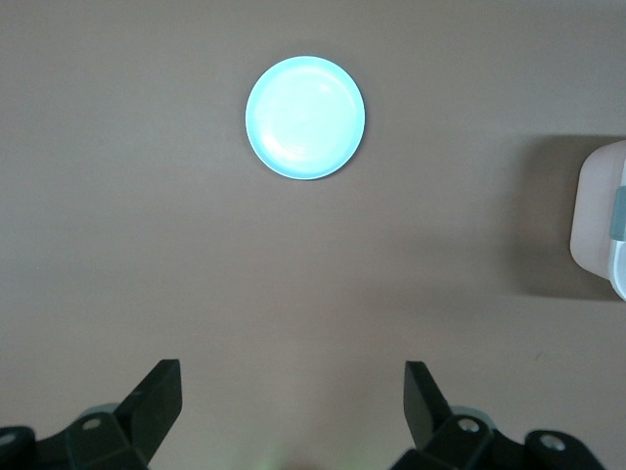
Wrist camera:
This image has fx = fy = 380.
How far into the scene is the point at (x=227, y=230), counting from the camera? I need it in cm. ~63.4 centimetres
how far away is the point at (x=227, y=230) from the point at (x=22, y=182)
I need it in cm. ~36.5 centimetres
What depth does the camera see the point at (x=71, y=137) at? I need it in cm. ~62.9 centimetres
